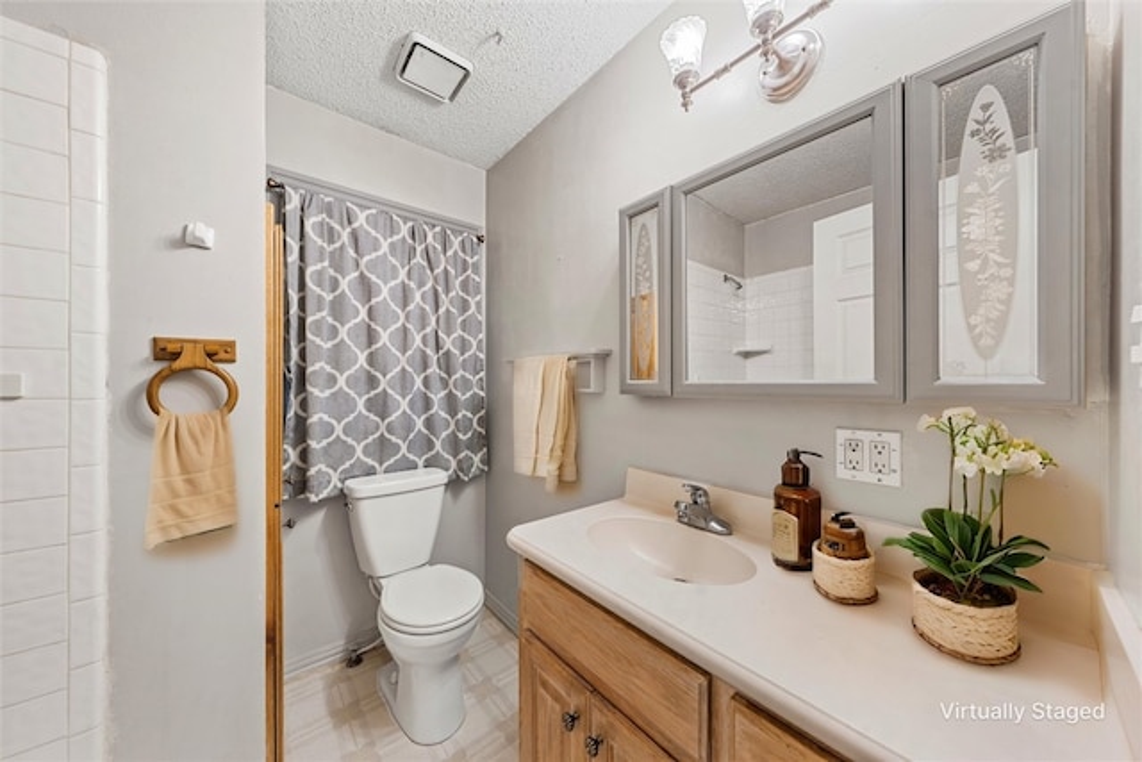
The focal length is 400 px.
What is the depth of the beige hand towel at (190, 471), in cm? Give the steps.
Edge pixels: (190, 412), (190, 537)
Real size ~ 28.4 cm
Size in pixels = 537 - 412 = 125 px
Distance from the camera = focal length * real size / size in pixels = 400 * 28.4 / 125 = 90.9 cm
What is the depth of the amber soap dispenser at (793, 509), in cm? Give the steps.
Edge pixels: (801, 449), (793, 570)
Real size ~ 25.0 cm
Size in pixels = sqrt((801 - 793)**2 + (570 - 449)**2) = 121 px
Distance from the camera = focal length * real size / size in pixels = 400 * 25.0 / 121 = 82.6 cm
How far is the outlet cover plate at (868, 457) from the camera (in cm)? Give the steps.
Edge pixels: (835, 457), (901, 457)
Real size ~ 13.5 cm
Size in pixels = 901 - 835 = 66 px
Distance from the camera = focal length * real size / size in pixels = 400 * 13.5 / 66 = 81.8 cm
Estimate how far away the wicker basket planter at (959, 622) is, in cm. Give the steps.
Edge pixels: (911, 608), (1020, 635)
Real size ~ 15.0 cm
Size in pixels = sqrt((1020 - 911)**2 + (635 - 608)**2) = 112 px
Distance from the camera = focal length * real size / size in pixels = 400 * 15.0 / 112 = 53.6 cm
